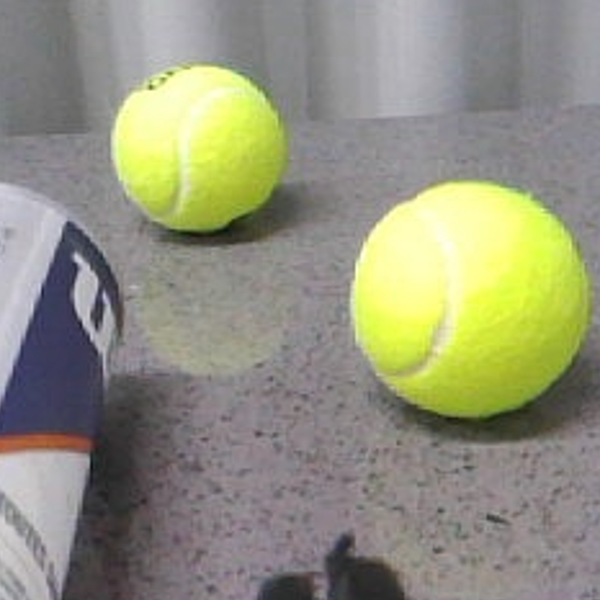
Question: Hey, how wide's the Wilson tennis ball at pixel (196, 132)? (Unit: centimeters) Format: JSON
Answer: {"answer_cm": 6.4}

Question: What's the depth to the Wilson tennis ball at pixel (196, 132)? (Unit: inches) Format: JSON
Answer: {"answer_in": 18.2}

